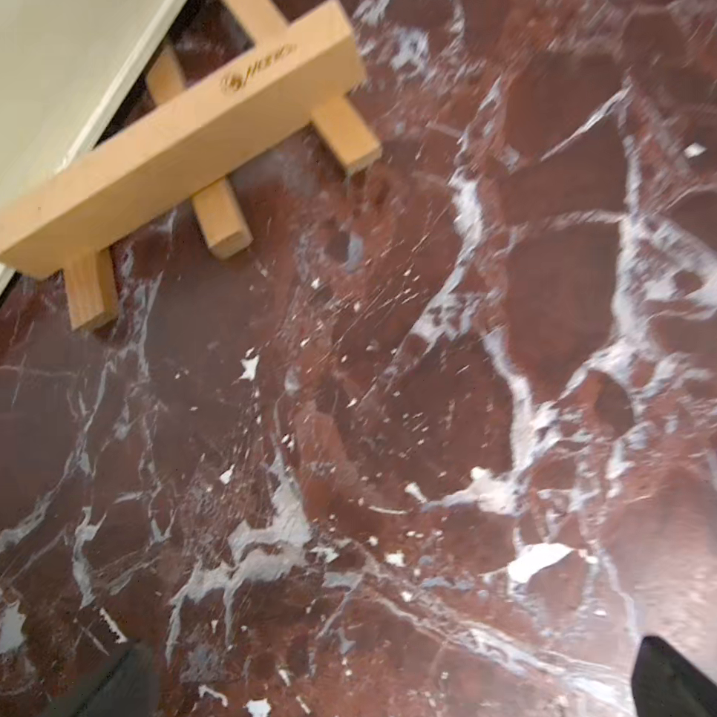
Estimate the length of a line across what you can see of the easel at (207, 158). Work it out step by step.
True span ≈ 19.2 cm
Edge pixels: (71, 322), (339, 2)
Apparent span = √((339 - 71)² + (322 - 2)²) = 417 px
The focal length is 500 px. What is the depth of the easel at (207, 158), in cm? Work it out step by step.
Distance = focal length × true span / apparent span = 500 × 19.2 / 417 = 23.0 cm
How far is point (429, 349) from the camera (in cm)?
24.2
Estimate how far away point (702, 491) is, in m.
0.214
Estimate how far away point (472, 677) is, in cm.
20.8
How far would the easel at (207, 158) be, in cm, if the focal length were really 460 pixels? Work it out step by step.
Distance = focal length × true span / apparent span = 460 × 19.2 / 417 = 21.2 cm
